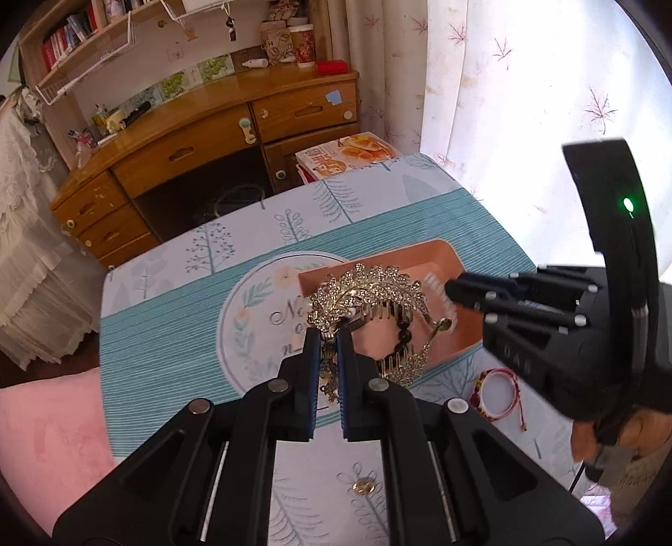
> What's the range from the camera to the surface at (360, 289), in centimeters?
13.0 cm
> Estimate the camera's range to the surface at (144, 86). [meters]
0.729 m
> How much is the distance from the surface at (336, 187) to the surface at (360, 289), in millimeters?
310 mm
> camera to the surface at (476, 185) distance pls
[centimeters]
46.8 cm
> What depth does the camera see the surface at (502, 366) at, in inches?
8.9 in
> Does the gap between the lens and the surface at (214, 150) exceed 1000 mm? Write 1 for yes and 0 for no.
0
